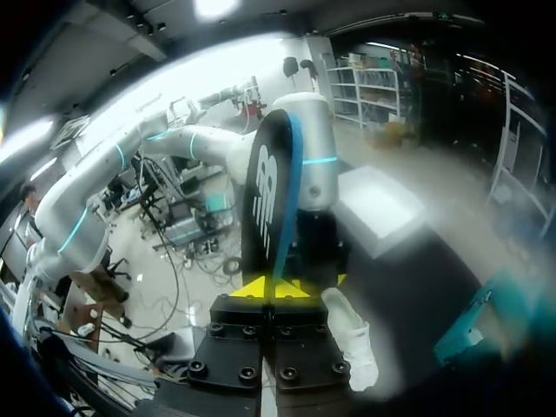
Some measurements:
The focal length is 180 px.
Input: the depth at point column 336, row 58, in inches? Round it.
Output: about 139 inches
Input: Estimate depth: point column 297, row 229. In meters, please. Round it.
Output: about 0.34 meters
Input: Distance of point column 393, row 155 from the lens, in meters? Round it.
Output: about 2.40 meters
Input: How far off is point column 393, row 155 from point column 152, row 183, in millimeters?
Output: about 3419 millimeters
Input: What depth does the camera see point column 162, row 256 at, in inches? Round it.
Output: about 74 inches
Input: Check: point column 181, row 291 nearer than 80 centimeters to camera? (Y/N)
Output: N
